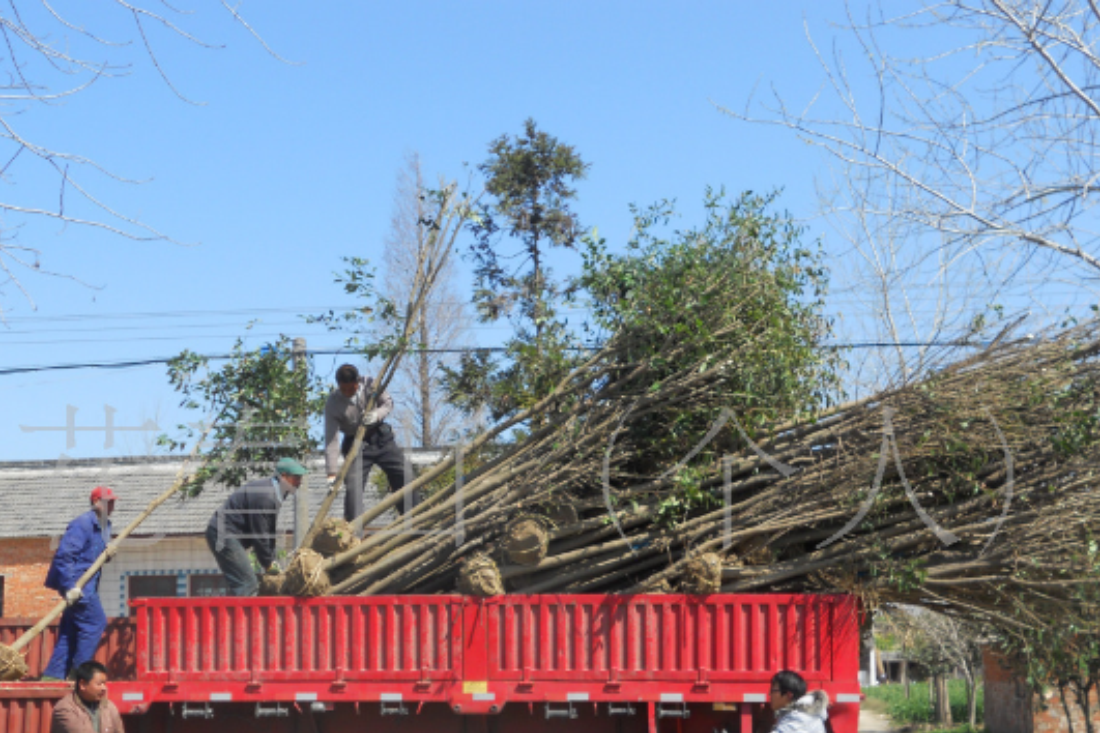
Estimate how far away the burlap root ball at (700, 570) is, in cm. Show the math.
Endpoints: (703, 552), (703, 594)
Real size: about 28.6 cm
Size in pixels = 594 - 552 = 42 px
Focal length: about 1210 px
Distance from the camera = focal length * real size / size in pixels = 1210 * 28.6 / 42 = 824.0 cm
